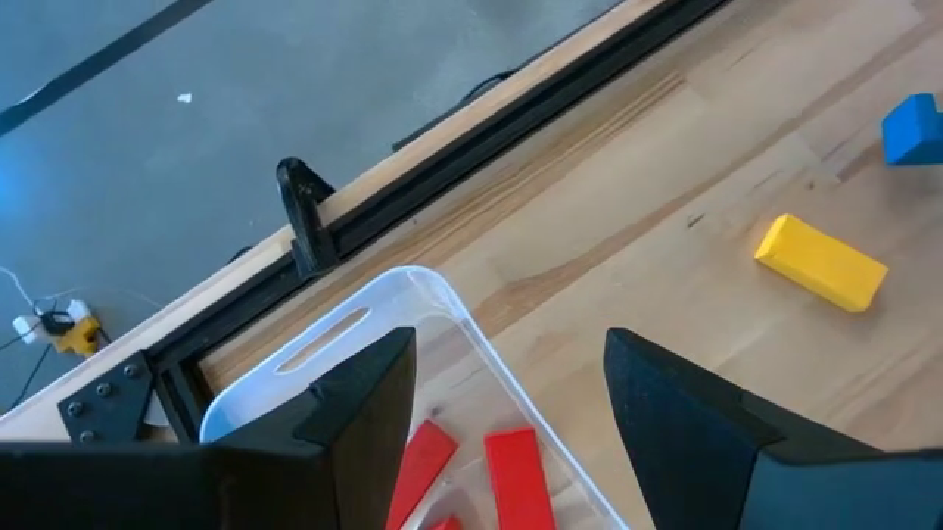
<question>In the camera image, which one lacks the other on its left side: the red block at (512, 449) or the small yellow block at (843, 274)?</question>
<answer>the red block</answer>
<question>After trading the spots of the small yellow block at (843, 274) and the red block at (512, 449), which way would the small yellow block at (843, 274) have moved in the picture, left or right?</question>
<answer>left</answer>
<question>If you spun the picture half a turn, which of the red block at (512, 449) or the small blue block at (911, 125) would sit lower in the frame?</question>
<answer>the small blue block</answer>
